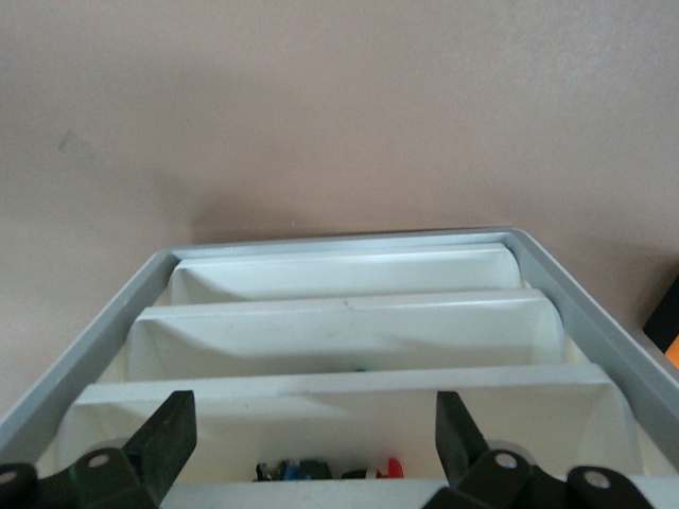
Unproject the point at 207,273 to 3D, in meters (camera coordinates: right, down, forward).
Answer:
(-0.104, 0.011, 0.315)

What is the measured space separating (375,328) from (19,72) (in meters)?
0.301

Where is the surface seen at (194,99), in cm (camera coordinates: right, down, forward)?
(-10.4, -11.2, 28.6)

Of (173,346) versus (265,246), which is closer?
(173,346)

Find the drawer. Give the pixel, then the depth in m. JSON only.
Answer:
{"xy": [350, 318], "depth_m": 0.249}

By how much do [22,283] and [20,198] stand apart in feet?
0.280

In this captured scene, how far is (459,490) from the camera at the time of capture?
0.088m

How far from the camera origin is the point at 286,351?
0.265 metres

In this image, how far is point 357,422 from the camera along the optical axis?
198mm

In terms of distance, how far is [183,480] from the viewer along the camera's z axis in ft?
0.717

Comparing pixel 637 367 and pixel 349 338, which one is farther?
pixel 349 338

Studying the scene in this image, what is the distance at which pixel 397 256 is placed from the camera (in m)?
0.305

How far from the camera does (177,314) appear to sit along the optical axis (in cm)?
25.3

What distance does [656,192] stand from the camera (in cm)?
29.6

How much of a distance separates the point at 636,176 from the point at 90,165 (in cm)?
40.4

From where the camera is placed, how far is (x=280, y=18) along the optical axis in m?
0.260

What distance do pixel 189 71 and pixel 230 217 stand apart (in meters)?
0.107

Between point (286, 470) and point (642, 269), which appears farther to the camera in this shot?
point (642, 269)
